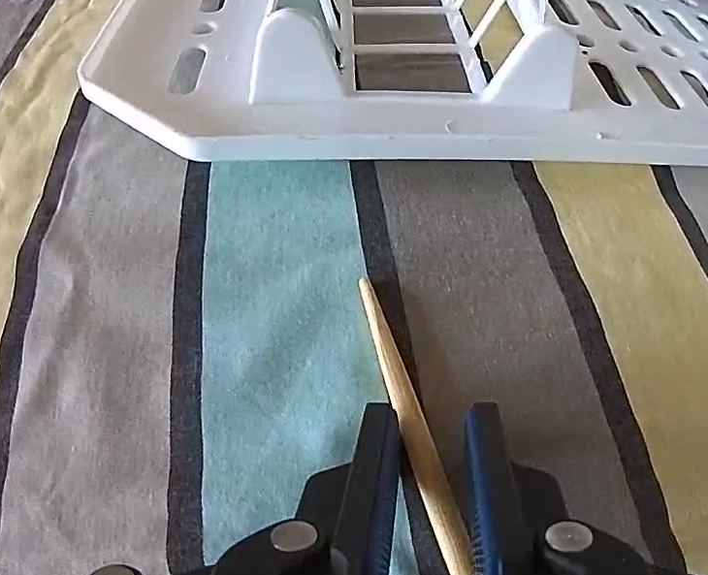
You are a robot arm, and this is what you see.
* **depth to pixel x=583, y=548:** 2.9 inches
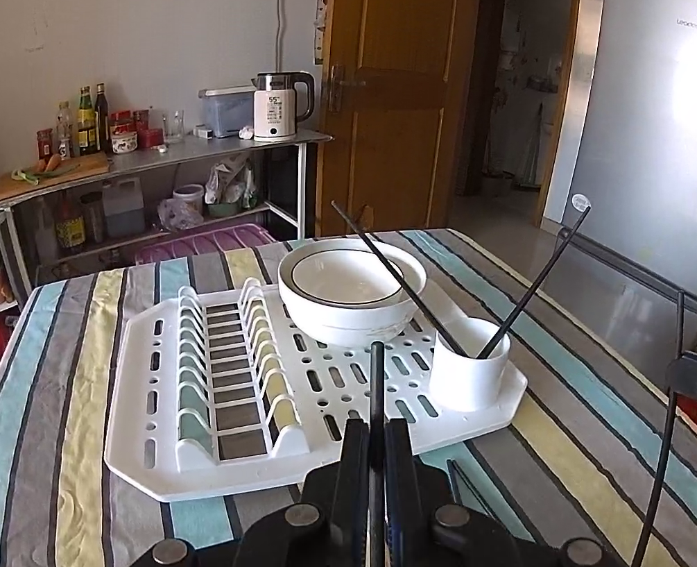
* **depth to pixel x=366, y=208:** 73.0 inches
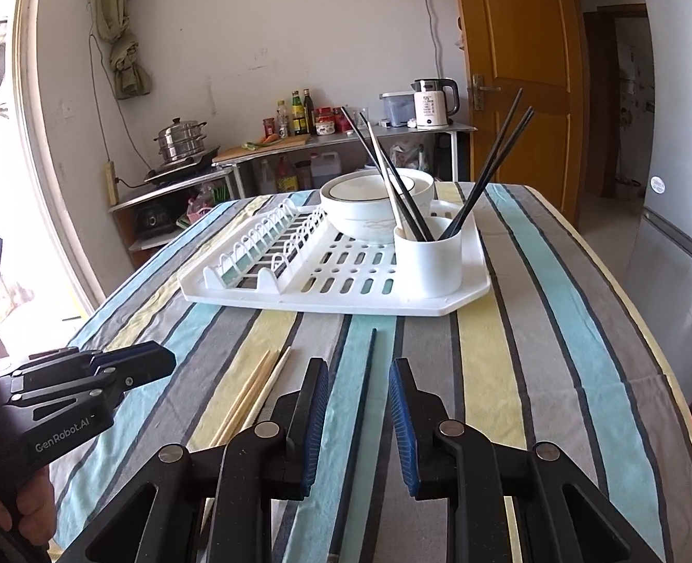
* **depth to pixel x=214, y=149:** 58.8 inches
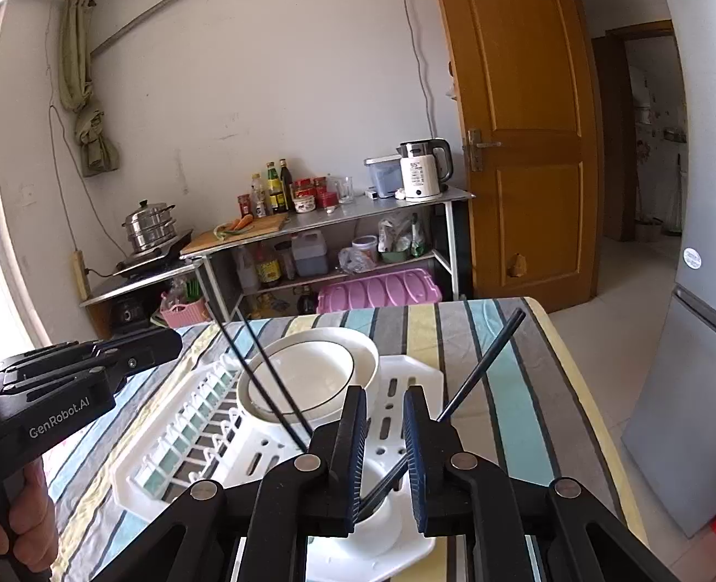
* **depth to pixel x=385, y=181:** 57.4 inches
